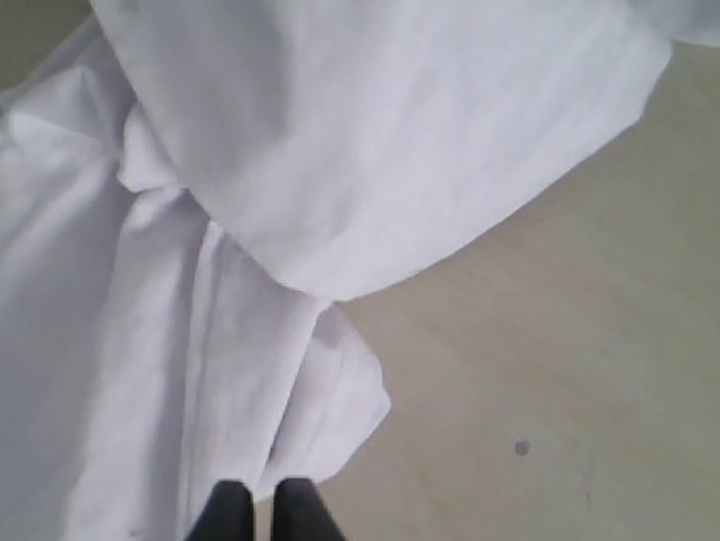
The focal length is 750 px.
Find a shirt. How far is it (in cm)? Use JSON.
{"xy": [393, 134], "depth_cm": 18.0}
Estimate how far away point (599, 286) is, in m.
0.231
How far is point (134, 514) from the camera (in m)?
0.233
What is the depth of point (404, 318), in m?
0.249
